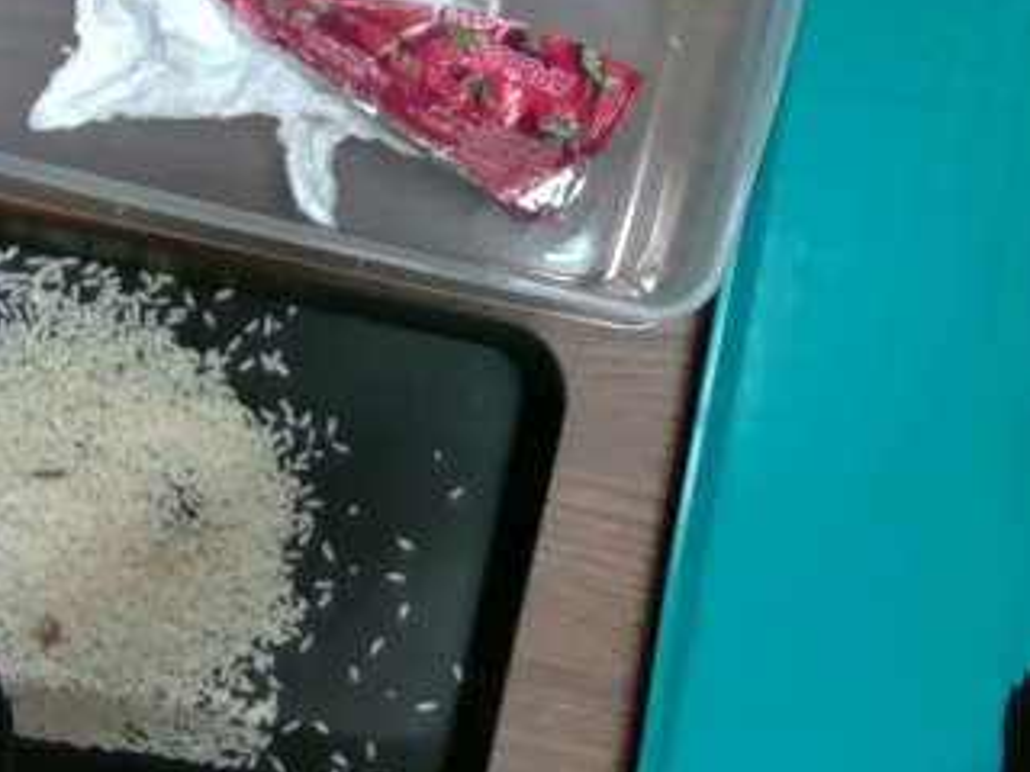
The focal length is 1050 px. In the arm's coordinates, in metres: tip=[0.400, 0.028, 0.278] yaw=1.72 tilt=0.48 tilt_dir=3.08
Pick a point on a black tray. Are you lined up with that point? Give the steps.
Black tray: pixel (439, 384)
Going straight down, the gripper lands at: (425, 438)
Gap right in the image ≈ 0.005 m
Gap up in the image ≈ 0.019 m
Image right, in the arm's axes = (cos(yaw), sin(yaw)) = (cos(1.72), sin(1.72)) = (-0.149, 0.989)
Image up, in the arm's axes = (-sin(yaw), cos(yaw)) = (-0.989, -0.149)
Move = gap right · image right + gap up · image up = 0.005 · (-0.149, 0.989) + 0.019 · (-0.989, -0.149) = (-0.020, 0.002) m
Target = tip + move = (0.400, 0.028) + (-0.020, 0.002) = (0.380, 0.030) m
Length of the move = √((-0.020)² + 0.002²) = 0.02010 m
Lined up (within 0.02 m)? 0.02010 ≥ 0.02, so no
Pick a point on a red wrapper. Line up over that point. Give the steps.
Red wrapper: pixel (513, 101)
Going straight down, the gripper lands at: (425, 438)
Gap right in the image ≈ 0.027 m
Gap up in the image ≈ 0.112 m
Image right, in the arm's axes = (cos(yaw), sin(yaw)) = (cos(1.72), sin(1.72)) = (-0.149, 0.989)
Image up, in the arm's axes = (-sin(yaw), cos(yaw)) = (-0.989, -0.149)
Move = gap right · image right + gap up · image up = 0.027 · (-0.149, 0.989) + 0.112 · (-0.989, -0.149) = (-0.115, 0.010) m
Target = tip + move = (0.400, 0.028) + (-0.115, 0.010) = (0.285, 0.038) m
Length of the move = √((-0.115)² + 0.010²) = 0.115 m
Lined up before moving (within 0.02 m)? 0.115 ≥ 0.02, so no
